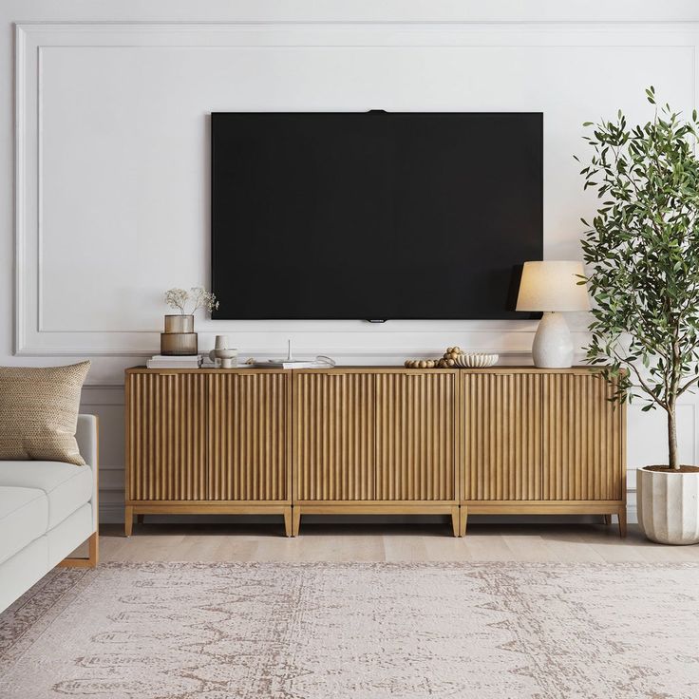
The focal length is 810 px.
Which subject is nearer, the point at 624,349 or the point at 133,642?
the point at 133,642

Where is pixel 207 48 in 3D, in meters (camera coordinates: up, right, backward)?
(1.56, -0.74, -4.21)

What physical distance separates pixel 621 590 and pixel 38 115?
357cm

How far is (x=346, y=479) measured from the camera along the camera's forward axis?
3.85 metres

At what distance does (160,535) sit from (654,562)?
7.51 ft

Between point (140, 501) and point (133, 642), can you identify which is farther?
point (140, 501)

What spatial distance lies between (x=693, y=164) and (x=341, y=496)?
221 cm

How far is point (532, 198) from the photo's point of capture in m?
4.20

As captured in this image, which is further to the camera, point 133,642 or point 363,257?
point 363,257

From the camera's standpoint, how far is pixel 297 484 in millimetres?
3846

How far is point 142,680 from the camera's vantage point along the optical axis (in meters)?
2.25

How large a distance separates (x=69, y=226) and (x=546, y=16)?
8.87ft

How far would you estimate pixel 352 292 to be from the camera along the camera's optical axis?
4.20 metres

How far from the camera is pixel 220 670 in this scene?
7.61 feet

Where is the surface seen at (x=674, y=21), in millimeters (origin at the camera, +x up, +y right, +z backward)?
(1703, 1688, -4211)

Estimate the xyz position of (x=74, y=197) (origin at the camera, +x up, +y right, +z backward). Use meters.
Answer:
(0.79, -1.43, -4.22)

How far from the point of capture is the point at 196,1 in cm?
420

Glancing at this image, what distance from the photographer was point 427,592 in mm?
3025

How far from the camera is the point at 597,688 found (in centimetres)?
219

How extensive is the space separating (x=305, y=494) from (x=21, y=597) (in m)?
1.35

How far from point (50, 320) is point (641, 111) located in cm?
326
